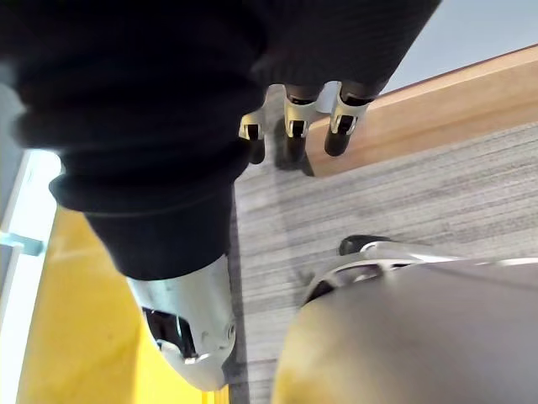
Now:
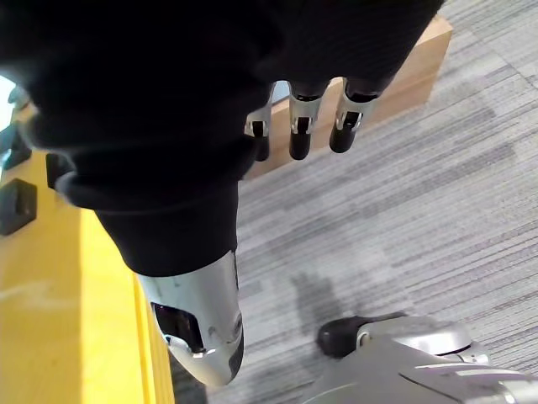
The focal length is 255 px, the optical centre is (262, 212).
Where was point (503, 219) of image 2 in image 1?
out of view
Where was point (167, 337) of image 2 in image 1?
on the gripper
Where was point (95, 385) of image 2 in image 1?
[145, 367]
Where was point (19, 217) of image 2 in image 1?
hidden
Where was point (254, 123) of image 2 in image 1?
on the gripper
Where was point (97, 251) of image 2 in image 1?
hidden
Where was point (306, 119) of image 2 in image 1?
on the gripper
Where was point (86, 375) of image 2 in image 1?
[137, 354]
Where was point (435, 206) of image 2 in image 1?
out of view
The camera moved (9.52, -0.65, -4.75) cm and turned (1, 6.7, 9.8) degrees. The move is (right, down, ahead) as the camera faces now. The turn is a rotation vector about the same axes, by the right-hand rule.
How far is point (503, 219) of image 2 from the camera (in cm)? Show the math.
In image 1: out of view, so can't triangulate
Estimated depth ≈ 50.1 cm
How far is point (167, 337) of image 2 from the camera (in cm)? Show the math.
In image 1: it moves with the camera, so can't triangulate
Estimated depth ≈ 7.9 cm
